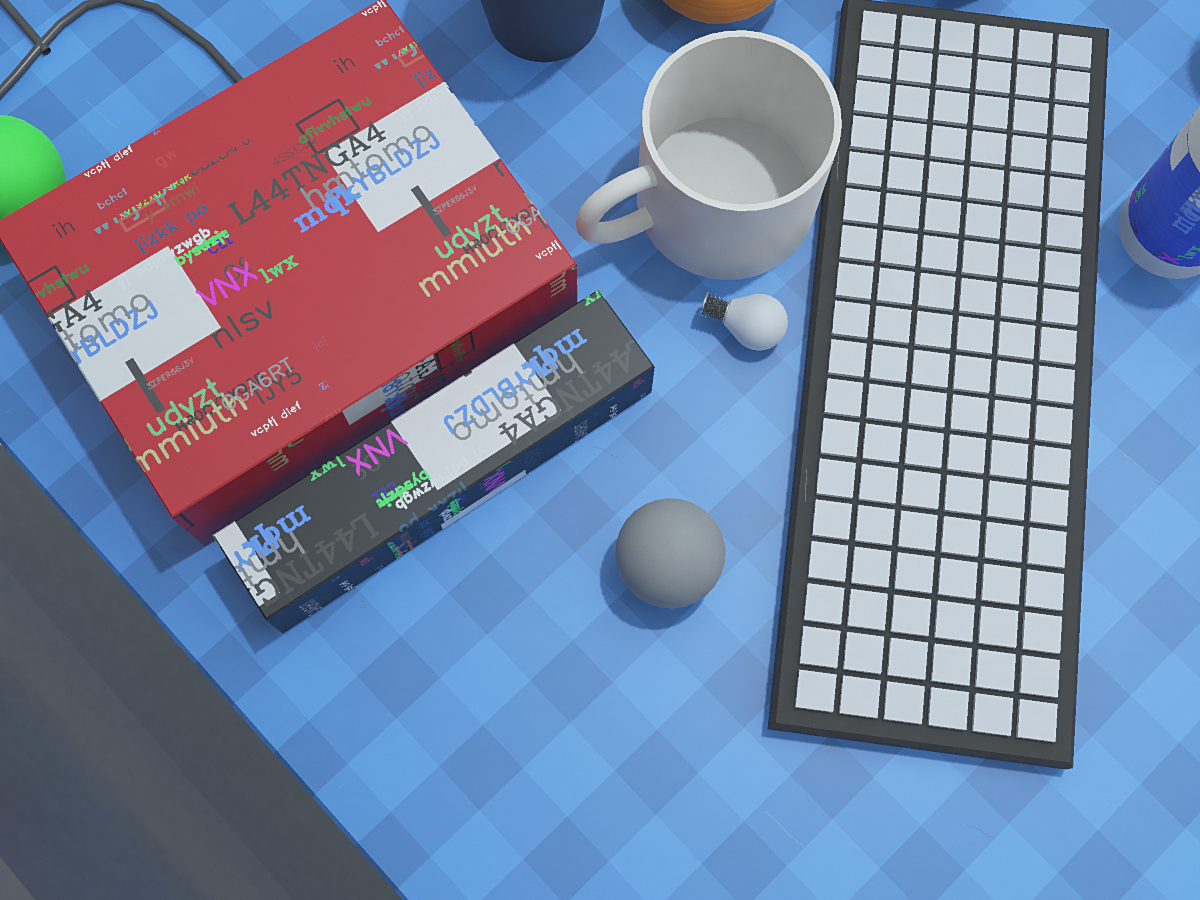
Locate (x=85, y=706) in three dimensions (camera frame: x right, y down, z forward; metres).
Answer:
(-0.238, 0.119, 0.706)

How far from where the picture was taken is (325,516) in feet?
2.138

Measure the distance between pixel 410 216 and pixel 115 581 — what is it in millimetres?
652

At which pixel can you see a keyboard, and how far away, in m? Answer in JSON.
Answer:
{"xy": [947, 390], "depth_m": 0.695}

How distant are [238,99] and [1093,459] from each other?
420 millimetres

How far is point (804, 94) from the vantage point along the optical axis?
2.264 ft

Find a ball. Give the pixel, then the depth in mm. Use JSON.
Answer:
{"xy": [670, 553], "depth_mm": 640}

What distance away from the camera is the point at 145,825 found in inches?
24.37

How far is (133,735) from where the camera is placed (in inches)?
29.63

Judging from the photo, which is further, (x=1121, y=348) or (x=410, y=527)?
(x=1121, y=348)

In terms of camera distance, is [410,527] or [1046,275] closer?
[410,527]

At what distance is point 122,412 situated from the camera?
0.643m

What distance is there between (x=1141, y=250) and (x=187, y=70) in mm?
467

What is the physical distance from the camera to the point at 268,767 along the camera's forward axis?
1114 mm

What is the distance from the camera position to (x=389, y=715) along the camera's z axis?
0.668m

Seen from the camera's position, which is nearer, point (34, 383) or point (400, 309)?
point (400, 309)

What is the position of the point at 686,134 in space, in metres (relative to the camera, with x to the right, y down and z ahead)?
(0.042, -0.153, 0.739)

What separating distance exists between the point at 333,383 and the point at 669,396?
157 millimetres

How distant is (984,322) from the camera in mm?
701
